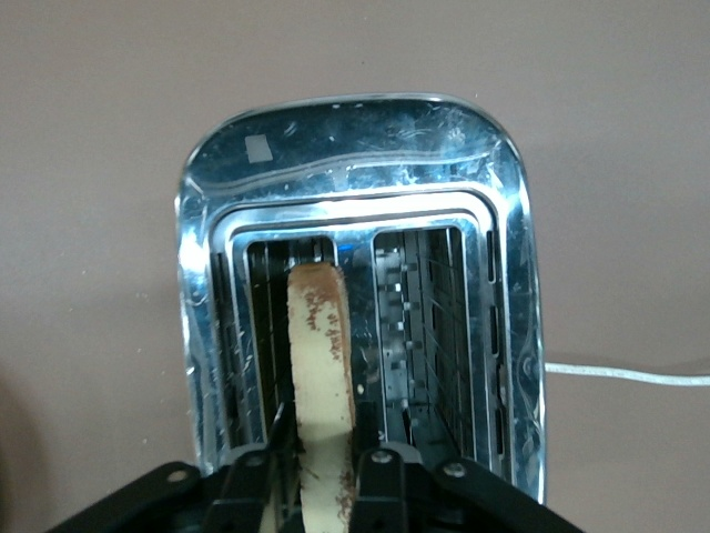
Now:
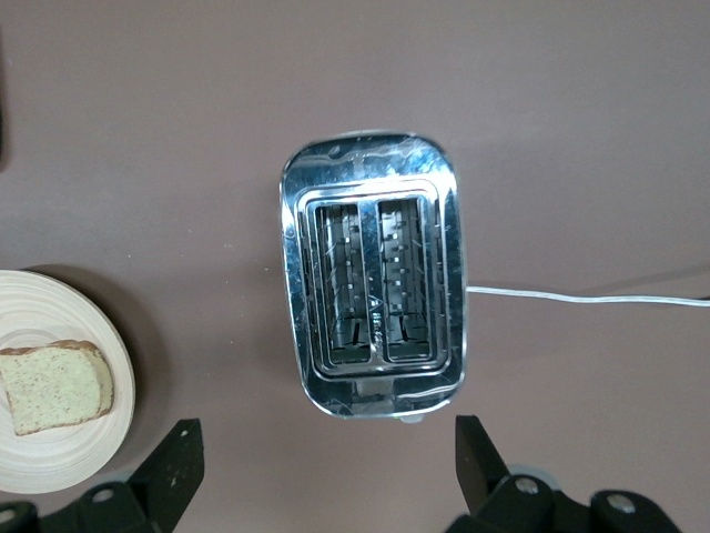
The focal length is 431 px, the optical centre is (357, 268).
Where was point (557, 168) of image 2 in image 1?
[636, 185]
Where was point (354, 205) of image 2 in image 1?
[327, 241]
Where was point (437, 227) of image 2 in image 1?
[494, 284]
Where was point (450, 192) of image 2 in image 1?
[519, 215]
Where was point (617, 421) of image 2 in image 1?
out of view
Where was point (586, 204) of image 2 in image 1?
[678, 239]
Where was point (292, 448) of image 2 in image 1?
out of view
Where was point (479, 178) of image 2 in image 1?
hidden
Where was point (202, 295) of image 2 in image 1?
[102, 371]
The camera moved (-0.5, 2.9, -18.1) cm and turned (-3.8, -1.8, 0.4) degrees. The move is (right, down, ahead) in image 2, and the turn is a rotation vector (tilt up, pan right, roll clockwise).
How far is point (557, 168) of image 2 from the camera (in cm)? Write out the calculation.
In image 1: (636, 185)
Lens distortion: small
Without the rotation = (636, 185) rotated by (3.8, 1.8, -0.4) degrees = (659, 151)
Parallax in x = 659 - 557 = 102 px
Pixels from centre = 659 - 357 = 302 px
Depth = (focal length * move right - pixels from centre * move ahead) / parallax = (431 * (-0.5) - 302 * (-18.1)) / 102 = (-215.5 - (-5466.2)) / 102 = 5250.7 / 102 = 51.5 cm
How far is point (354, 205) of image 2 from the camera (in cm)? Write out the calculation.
In image 1: (327, 241)
Lens distortion: small
Without the rotation = (327, 241) rotated by (3.8, 1.8, -0.4) degrees = (340, 212)
Parallax in x = 340 - 354 = -14 px
Pixels from centre = 340 - 357 = -17 px
Depth = (focal length * move right - pixels from centre * move ahead) / parallax = (431 * (-0.5) - (-17) * (-18.1)) / (-14) = (-215.5 - 307.7) / (-14) = -523.2 / (-14) = 37.4 cm
